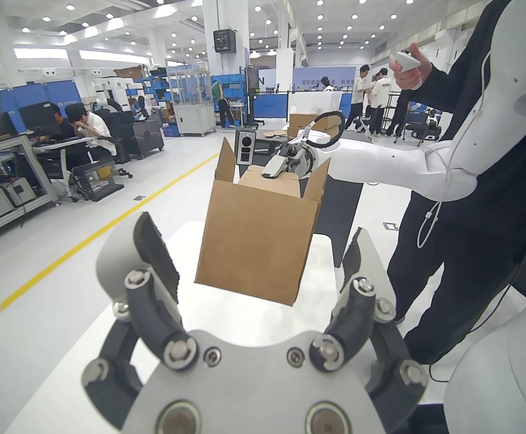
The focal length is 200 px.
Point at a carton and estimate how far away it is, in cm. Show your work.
Location: (257, 239)
Endpoints: (207, 212), (312, 235)
Apparent size = √((312 − 207)² + (235 − 212)²) = 107 px
True size ≈ 7.9 cm
Distance from the camera = focal length × true size / apparent size = 200 × 7.9 / 107 = 14.8 cm
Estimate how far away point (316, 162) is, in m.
0.391
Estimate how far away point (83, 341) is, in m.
0.432
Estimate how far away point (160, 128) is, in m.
4.400
